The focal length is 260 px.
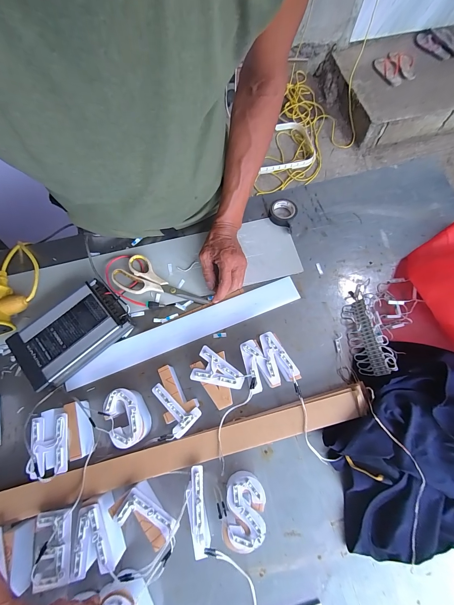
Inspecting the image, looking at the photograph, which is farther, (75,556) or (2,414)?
(2,414)

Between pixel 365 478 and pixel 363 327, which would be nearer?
pixel 365 478

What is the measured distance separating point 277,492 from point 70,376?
0.396 m

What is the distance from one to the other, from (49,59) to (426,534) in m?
0.672

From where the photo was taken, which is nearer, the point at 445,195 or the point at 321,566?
the point at 321,566

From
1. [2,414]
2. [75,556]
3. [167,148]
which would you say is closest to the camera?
[167,148]

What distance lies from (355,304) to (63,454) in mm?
547

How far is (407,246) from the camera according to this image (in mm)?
525

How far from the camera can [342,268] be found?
51.7 cm

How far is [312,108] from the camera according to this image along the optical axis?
1591mm

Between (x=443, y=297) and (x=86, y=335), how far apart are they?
1.914ft

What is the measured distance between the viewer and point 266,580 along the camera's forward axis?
0.372 metres

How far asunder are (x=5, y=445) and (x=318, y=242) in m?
0.677

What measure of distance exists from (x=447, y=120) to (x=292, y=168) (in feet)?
2.957

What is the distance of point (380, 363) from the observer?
0.434 meters

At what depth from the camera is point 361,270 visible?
51.2cm

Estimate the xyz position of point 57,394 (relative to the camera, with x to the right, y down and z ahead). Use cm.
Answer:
(-29.7, 16.1, 45.1)

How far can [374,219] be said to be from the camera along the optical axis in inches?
21.47

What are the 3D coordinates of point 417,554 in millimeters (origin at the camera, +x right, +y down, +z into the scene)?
(271, 359, 367)

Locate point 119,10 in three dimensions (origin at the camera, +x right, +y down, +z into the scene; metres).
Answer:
(-0.068, -0.185, 0.163)

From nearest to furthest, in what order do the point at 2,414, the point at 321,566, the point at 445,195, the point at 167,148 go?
1. the point at 167,148
2. the point at 321,566
3. the point at 2,414
4. the point at 445,195

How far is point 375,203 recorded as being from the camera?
1.831 feet

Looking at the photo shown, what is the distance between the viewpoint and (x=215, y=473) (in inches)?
16.74
